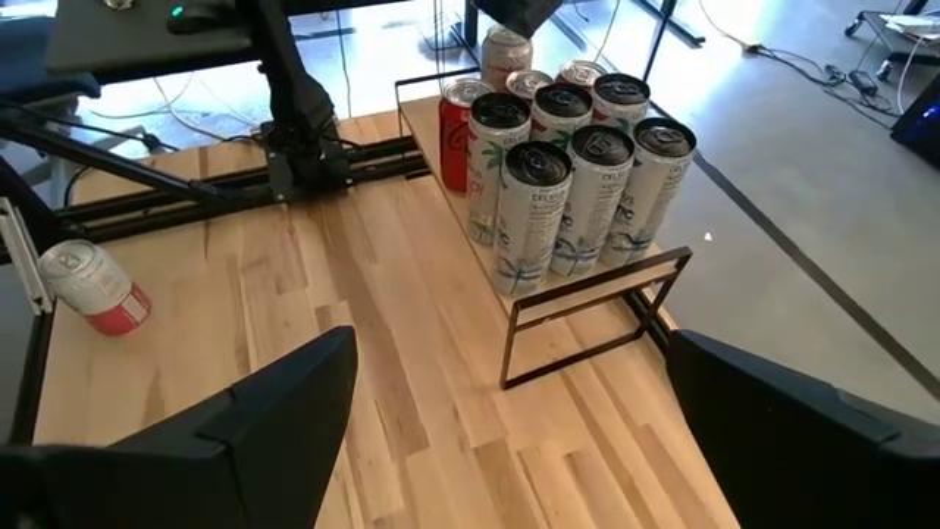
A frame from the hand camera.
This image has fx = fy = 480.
(1) Is the canned beverage at x=664, y=137 on the right-hand or left-hand side of the silver can at x=501, y=124 in this picture?
Solution: right
(2) Which horizontal direction in the frame leads the red can at x=451, y=122 to the canned beverage at x=664, y=137?
Solution: right
